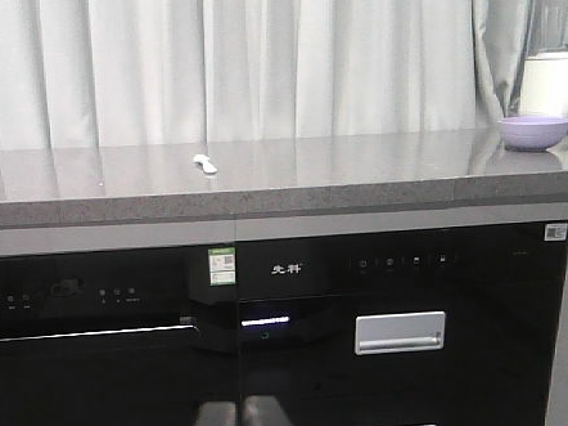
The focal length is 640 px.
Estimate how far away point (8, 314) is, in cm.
108.6
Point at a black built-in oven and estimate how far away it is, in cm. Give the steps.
Pixel: (401, 346)
Edges: (240, 385), (549, 370)
Span in the image = sqrt((549 - 240)^2 + (385 - 370)^2) = 309 px
Physical span: about 58.0 cm
Distance = focal length * physical span / span in the image = 640 * 58.0 / 309 = 120.1 cm
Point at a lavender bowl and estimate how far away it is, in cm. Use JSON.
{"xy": [522, 131], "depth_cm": 124.3}
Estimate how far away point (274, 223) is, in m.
1.07
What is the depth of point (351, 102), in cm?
165.3
